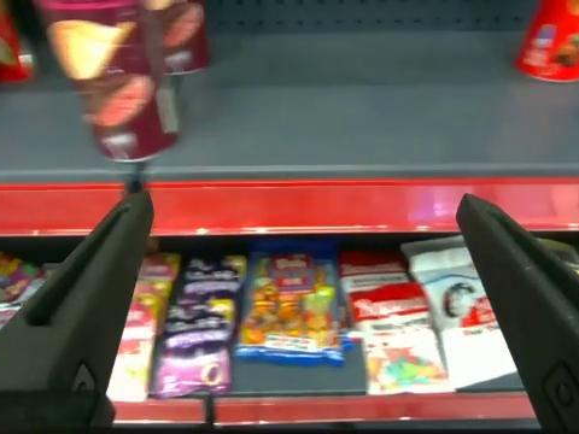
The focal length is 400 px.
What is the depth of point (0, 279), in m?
0.730
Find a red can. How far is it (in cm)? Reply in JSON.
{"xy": [574, 23], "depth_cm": 36.5}
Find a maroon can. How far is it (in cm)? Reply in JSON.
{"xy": [105, 40], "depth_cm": 24.7}
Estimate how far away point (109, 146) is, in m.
0.299
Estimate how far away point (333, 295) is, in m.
0.676
